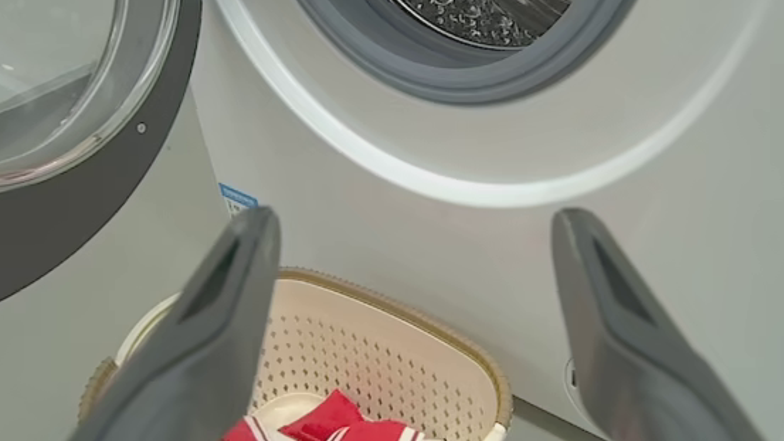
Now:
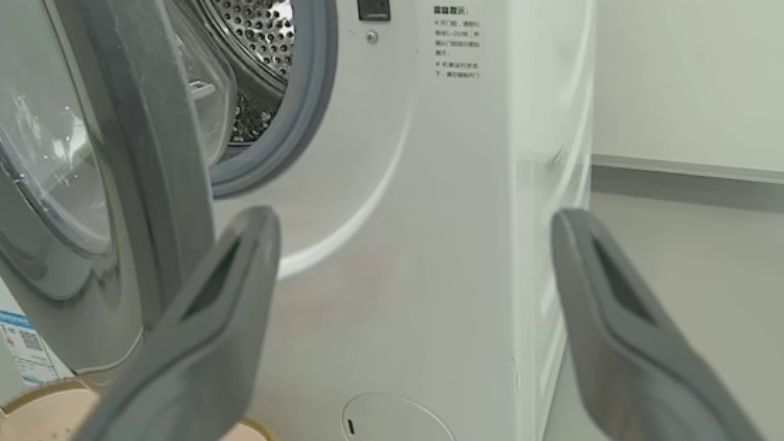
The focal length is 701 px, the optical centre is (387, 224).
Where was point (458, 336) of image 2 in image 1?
[739, 308]
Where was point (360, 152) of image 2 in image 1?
[663, 71]
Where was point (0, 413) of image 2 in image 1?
hidden
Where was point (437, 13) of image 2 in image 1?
out of view
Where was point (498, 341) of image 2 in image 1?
out of view
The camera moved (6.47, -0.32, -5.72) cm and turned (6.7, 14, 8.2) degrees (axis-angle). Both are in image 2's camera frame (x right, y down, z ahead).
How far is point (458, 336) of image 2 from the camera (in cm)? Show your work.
Match in image 1: (739, 308)
Lens distortion: small
Without the rotation = (739, 308) rotated by (-6.7, -14, -8.2) degrees = (562, 345)
Shift in x = 562 − 458 = 104 px
Pixels from centre = 562 − 387 = 175 px
Depth = (focal length × move right − pixels from centre × move ahead) / shift = (701 × 6.47 − 175 × (-5.72)) / 104 = (4535.47 − (-1001)) / 104 = 5536.47 / 104 = 53.2 cm
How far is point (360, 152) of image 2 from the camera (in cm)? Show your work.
Match in image 1: (663, 71)
Lens distortion: small
Without the rotation = (663, 71) rotated by (-6.7, -14, -8.2) degrees = (459, 139)
Shift in x = 459 − 360 = 99 px
Pixels from centre = 459 − 387 = 72 px
Depth = (focal length × move right − pixels from centre × move ahead) / shift = (701 × 6.47 − 72 × (-5.72)) / 99 = (4535.47 − (-411.84)) / 99 = 4947.31 / 99 = 50.0 cm
